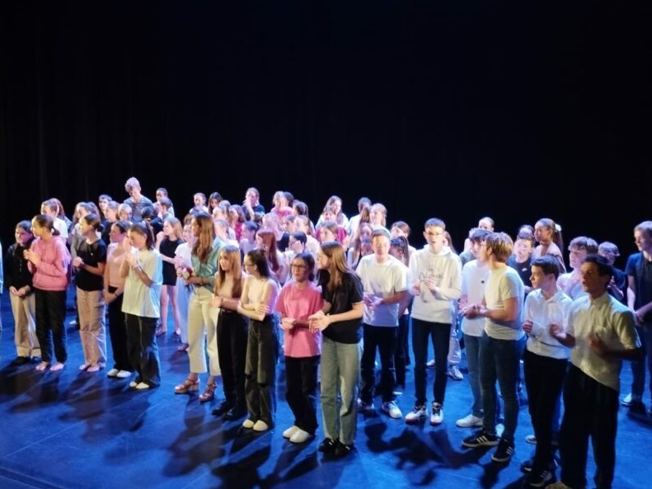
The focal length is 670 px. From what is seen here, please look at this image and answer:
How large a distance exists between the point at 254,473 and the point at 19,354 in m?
3.86

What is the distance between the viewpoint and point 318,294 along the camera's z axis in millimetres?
5089

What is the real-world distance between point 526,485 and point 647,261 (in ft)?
8.19

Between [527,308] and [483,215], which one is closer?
[527,308]

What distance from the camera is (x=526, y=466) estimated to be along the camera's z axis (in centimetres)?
491

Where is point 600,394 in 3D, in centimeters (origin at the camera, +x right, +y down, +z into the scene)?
(168, 92, 417)

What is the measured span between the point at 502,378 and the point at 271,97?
8.10 metres

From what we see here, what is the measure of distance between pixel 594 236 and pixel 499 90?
248 cm

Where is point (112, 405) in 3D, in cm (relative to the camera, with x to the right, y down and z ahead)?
(-198, 149, 612)

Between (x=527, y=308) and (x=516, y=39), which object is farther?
(x=516, y=39)

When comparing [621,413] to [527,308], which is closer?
[527,308]

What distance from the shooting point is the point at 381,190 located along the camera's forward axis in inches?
438

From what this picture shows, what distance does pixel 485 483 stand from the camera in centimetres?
474

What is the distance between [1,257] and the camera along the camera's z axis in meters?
7.22

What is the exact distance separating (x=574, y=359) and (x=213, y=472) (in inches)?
103

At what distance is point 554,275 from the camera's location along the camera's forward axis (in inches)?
184

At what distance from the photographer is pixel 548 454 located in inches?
182

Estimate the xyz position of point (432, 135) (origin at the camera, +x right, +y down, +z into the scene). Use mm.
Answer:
(1665, -1709, 10542)

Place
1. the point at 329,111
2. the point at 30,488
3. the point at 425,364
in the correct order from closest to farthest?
1. the point at 30,488
2. the point at 425,364
3. the point at 329,111

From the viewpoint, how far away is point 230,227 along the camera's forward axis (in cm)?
790

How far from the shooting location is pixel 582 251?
5554mm

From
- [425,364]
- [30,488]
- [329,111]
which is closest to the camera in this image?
[30,488]

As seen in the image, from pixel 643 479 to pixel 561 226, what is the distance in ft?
17.4
